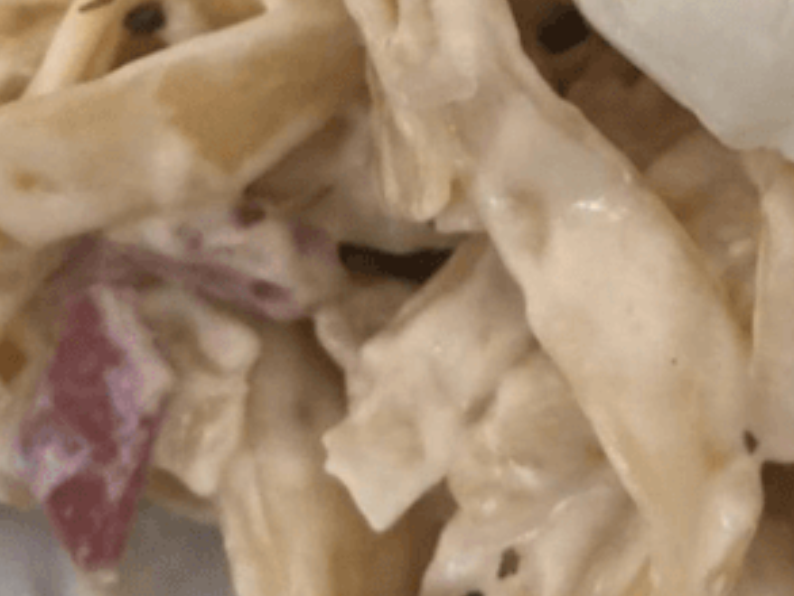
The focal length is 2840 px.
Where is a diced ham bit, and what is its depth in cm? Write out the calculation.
Position in the image: (96, 426)
Edge pixels: (79, 564), (109, 288)
Span in pixels = sqrt((109 - 79)^2 + (564 - 288)^2) = 278 px
Physical span: about 1.8 cm
Distance = focal length * physical span / span in pixels = 2840 * 1.8 / 278 = 18.4 cm
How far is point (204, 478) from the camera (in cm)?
18.4
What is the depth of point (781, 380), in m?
0.17
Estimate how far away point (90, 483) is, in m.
0.18
